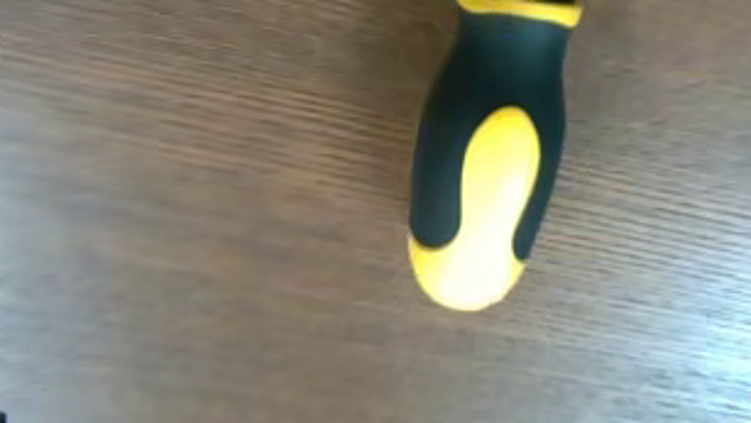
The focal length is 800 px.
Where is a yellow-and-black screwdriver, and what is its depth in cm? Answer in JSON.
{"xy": [488, 140], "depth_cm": 14.8}
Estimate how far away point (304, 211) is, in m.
0.186
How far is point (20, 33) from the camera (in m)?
0.169
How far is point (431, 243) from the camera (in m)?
0.159
